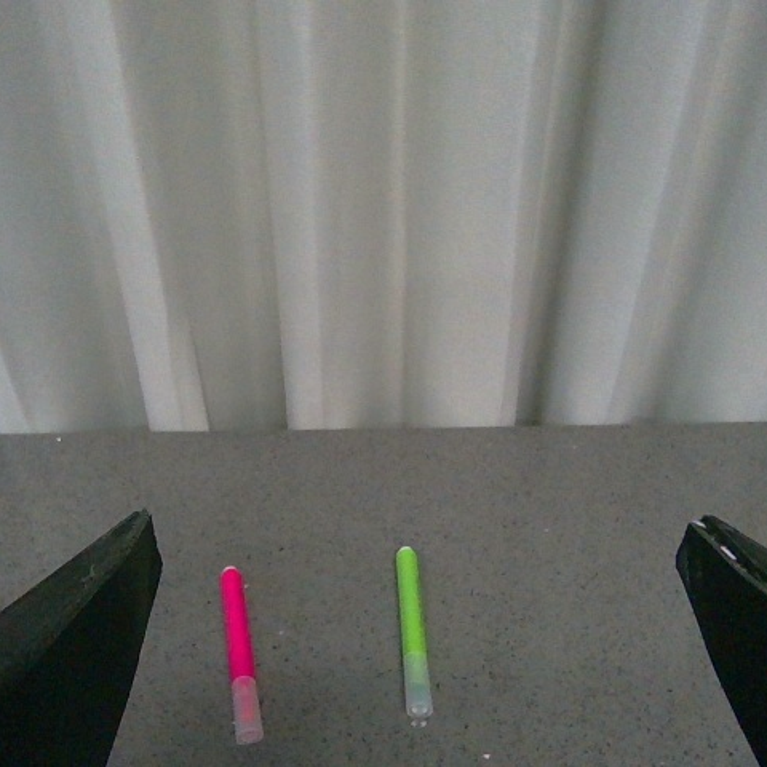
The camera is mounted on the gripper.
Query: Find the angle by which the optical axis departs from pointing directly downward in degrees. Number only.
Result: 62
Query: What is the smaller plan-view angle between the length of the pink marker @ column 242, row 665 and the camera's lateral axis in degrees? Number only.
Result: 74
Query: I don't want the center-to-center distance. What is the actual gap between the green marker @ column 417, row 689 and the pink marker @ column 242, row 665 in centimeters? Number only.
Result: 8.5
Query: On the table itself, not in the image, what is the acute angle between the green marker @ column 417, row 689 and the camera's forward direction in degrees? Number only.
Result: 2
